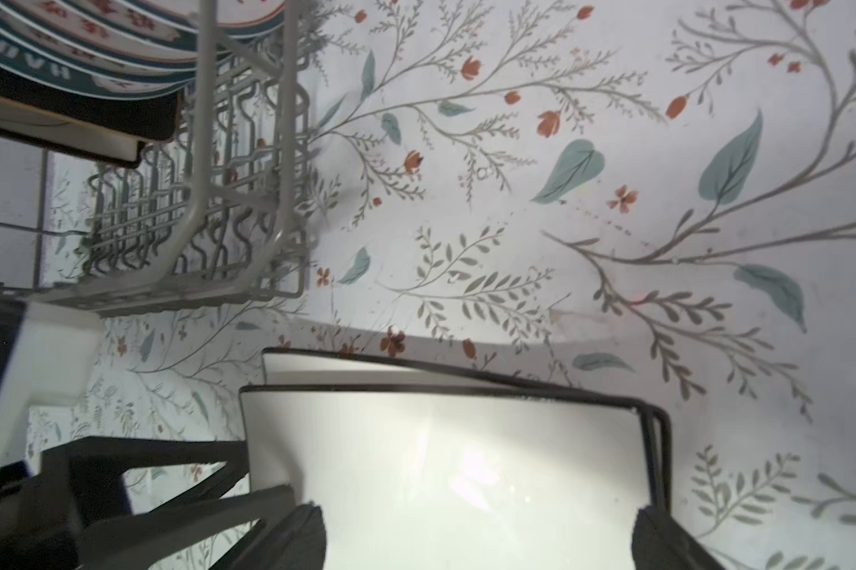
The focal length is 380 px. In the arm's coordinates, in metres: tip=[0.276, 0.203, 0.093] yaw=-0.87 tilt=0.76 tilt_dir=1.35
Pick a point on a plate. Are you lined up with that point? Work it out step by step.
Plate: at (94, 37)
Going straight down, the gripper lands at: (547, 471)
Gap right in the picture ≈ -0.229 m
Gap up in the picture ≈ 0.204 m
Picture right, in the arm's axes = (cos(yaw), sin(yaw)) = (cos(-0.87), sin(-0.87)) = (0.645, -0.764)
Picture up, in the arm's axes = (-sin(yaw), cos(yaw)) = (0.764, 0.645)
Move = gap right * picture right + gap up * picture up = -0.229 * (0.645, -0.764) + 0.204 * (0.764, 0.645) = (0.008, 0.307) m
Goal = tip + move = (0.276, 0.203) + (0.008, 0.307) = (0.284, 0.510) m
Length of the move = sqrt(0.008^2 + 0.307^2) = 0.307 m
Lined up (within 0.02 m)? 0.307 >= 0.02, so no
